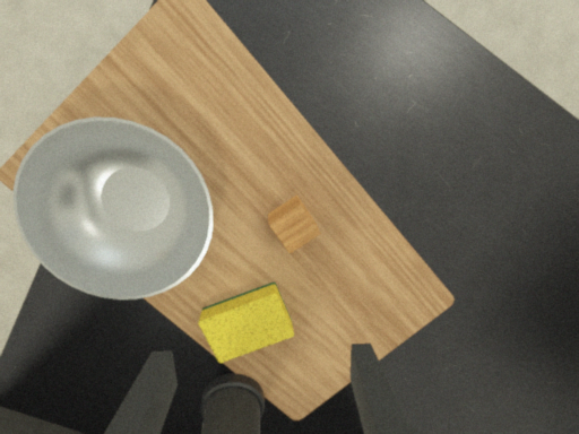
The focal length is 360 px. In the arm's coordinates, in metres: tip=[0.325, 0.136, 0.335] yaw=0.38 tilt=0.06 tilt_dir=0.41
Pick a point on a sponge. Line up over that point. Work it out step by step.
Sponge: pixel (245, 322)
Where the gripper would land: (259, 191)
Gap right in the picture: about -0.026 m
Gap up in the picture: about -0.159 m
Picture right, in the arm's axes = (cos(yaw), sin(yaw)) = (cos(0.38), sin(0.38)) = (0.929, 0.371)
Picture up, in the arm's axes = (-sin(yaw), cos(yaw)) = (-0.371, 0.929)
Move = gap right * picture right + gap up * picture up = -0.026 * (0.929, 0.371) + (-0.159) * (-0.371, 0.929) = (0.035, -0.157) m
Target = tip + move = (0.325, 0.136) + (0.035, -0.157) = (0.360, -0.021) m
Length of the move = sqrt(0.035^2 + (-0.157)^2) = 0.161 m
Already lined up (within 0.02 m)? 0.161 >= 0.02, so no
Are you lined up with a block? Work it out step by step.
Block: pixel (293, 224)
Where the gripper would land: (259, 191)
Gap right in the picture: about 0.037 m
Gap up in the picture: about -0.030 m
Picture right, in the arm's axes = (cos(yaw), sin(yaw)) = (cos(0.38), sin(0.38)) = (0.929, 0.371)
Picture up, in the arm's axes = (-sin(yaw), cos(yaw)) = (-0.371, 0.929)
Move = gap right * picture right + gap up * picture up = 0.037 * (0.929, 0.371) + (-0.030) * (-0.371, 0.929) = (0.046, -0.014) m
Target = tip + move = (0.325, 0.136) + (0.046, -0.014) = (0.371, 0.122) m
Length of the move = sqrt(0.046^2 + (-0.014)^2) = 0.048 m
Lined up (within 0.02 m)? 0.048 >= 0.02, so no
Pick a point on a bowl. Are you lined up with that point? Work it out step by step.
Bowl: pixel (113, 208)
Where the gripper would land: (259, 191)
Gap right in the picture: about -0.170 m
Gap up in the picture: about -0.012 m
Picture right, in the arm's axes = (cos(yaw), sin(yaw)) = (cos(0.38), sin(0.38)) = (0.929, 0.371)
Picture up, in the arm's axes = (-sin(yaw), cos(yaw)) = (-0.371, 0.929)
Move = gap right * picture right + gap up * picture up = -0.170 * (0.929, 0.371) + (-0.012) * (-0.371, 0.929) = (-0.153, -0.074) m
Target = tip + move = (0.325, 0.136) + (-0.153, -0.074) = (0.172, 0.062) m
Length of the move = sqrt((-0.153)^2 + (-0.074)^2) = 0.170 m
Lined up (within 0.02 m)? 0.170 >= 0.02, so no
